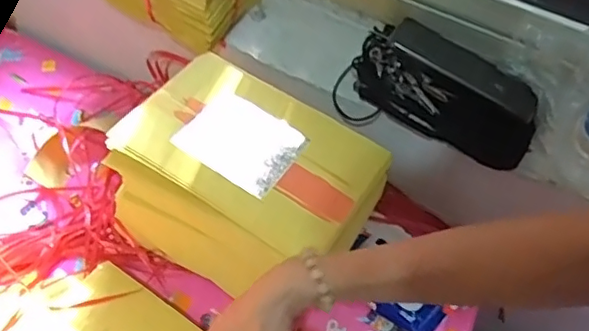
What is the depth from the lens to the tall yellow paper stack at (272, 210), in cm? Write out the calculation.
Edge pixels: (122, 118), (350, 248)
Physical span parallel to the image plane ≈ 27.8 cm
Span in pixels = √((350 - 122)² + (248 - 118)²) = 262 px
Focal length ≈ 580 px
Depth = focal length · physical span / span in pixels = 580 · 27.8 / 262 = 61.5 cm
